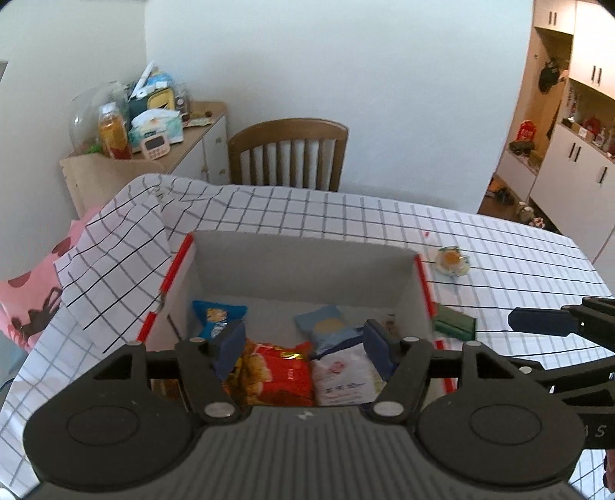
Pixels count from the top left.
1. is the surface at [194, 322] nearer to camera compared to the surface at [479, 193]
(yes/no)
yes
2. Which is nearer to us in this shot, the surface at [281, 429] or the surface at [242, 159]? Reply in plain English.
Pretty sure it's the surface at [281, 429].
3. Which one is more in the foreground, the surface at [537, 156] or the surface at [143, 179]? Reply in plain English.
The closer one is the surface at [143, 179].
